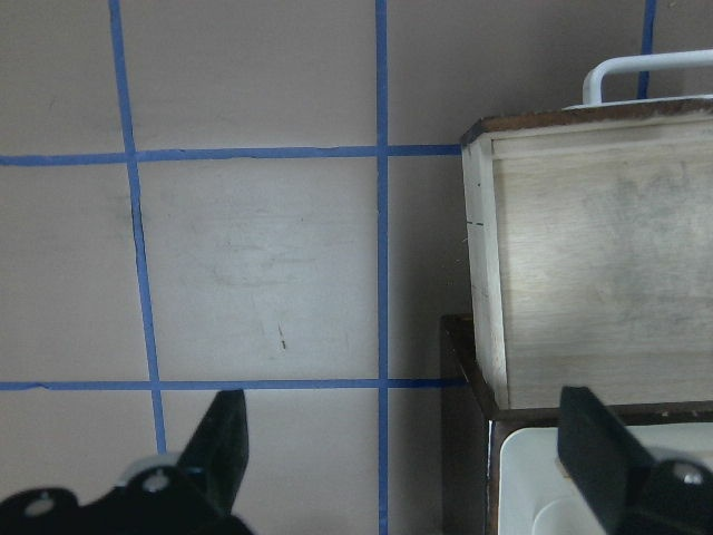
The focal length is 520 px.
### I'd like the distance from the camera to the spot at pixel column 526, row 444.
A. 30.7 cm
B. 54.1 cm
A. 30.7 cm

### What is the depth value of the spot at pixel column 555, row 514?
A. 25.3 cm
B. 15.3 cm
A. 25.3 cm

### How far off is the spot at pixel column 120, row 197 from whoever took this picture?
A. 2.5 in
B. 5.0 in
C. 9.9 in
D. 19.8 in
D. 19.8 in

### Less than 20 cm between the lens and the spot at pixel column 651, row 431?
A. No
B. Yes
A. No

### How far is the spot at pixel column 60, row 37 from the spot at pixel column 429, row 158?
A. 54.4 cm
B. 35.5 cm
B. 35.5 cm

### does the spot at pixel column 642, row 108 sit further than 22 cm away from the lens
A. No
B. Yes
B. Yes

